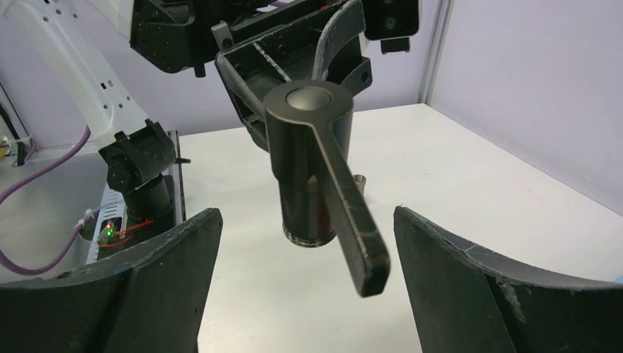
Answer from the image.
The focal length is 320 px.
What's the straight distance from the point at 118,202 over to the point at 170,322 (inches)? Just the number.
=> 21
Tell me the distance from the viewpoint to the point at 415,229. I need it in inches. Just the number.
=> 5
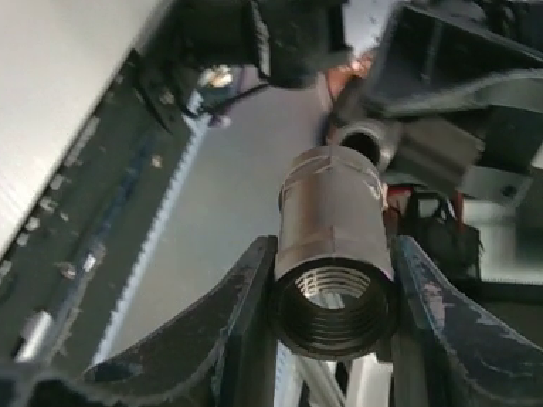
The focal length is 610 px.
What's the straight distance from the point at 119,3 over to the point at 390,129 (inches)? Just the number.
=> 12
Tell me the distance from the viewpoint to the point at 71,251. I need it in inches. Just the number.
=> 18
